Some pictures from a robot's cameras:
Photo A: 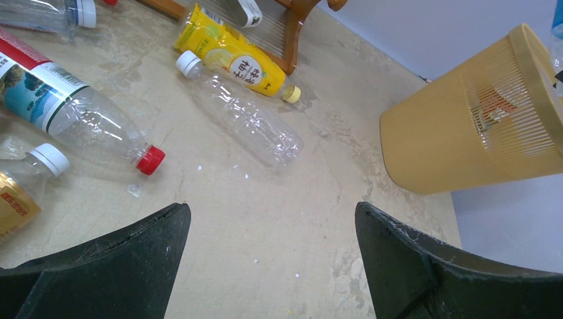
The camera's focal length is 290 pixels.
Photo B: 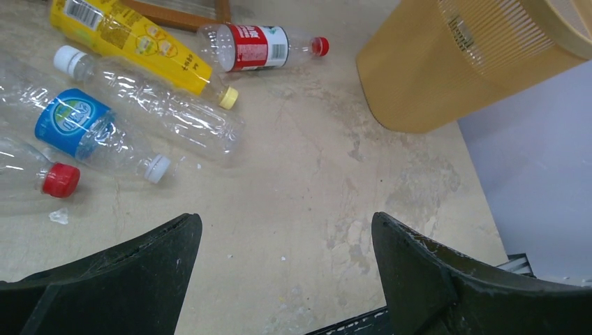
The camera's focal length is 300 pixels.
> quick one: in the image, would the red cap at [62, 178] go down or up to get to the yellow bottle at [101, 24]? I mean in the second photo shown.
up
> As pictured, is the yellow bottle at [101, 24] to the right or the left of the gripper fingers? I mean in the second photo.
left
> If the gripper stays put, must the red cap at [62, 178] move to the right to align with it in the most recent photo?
yes
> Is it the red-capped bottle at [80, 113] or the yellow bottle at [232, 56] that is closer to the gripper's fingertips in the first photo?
red-capped bottle
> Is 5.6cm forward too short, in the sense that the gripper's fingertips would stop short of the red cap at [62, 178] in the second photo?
yes
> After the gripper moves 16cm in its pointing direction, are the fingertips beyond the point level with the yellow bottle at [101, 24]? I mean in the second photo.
no
